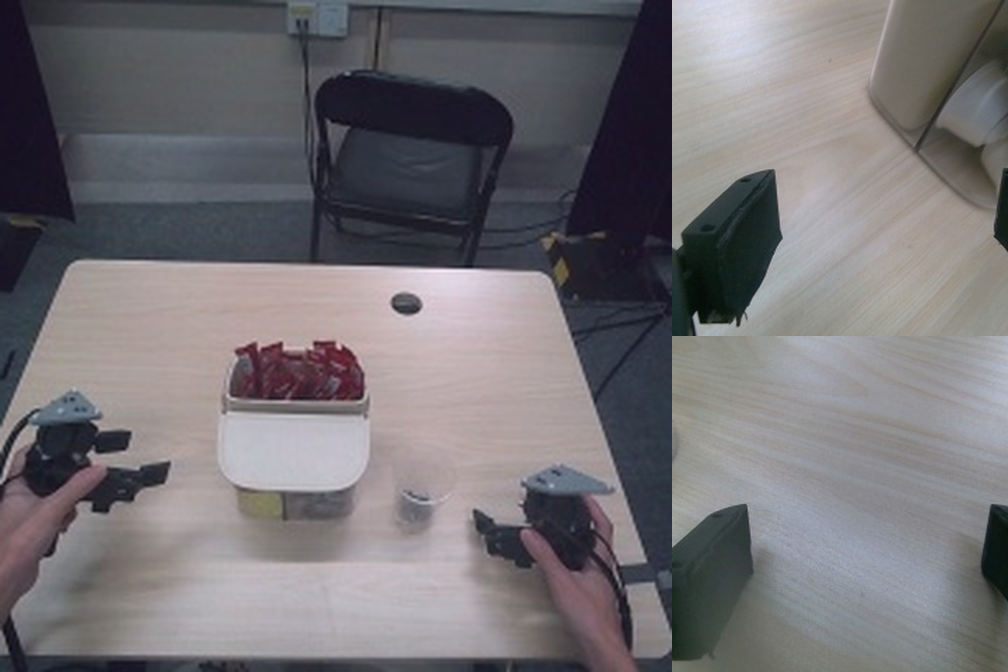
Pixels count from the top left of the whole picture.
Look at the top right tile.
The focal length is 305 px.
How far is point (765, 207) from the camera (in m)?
0.088
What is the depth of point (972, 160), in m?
0.224
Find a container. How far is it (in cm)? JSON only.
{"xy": [973, 105], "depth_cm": 17.3}
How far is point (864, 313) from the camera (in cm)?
15.7
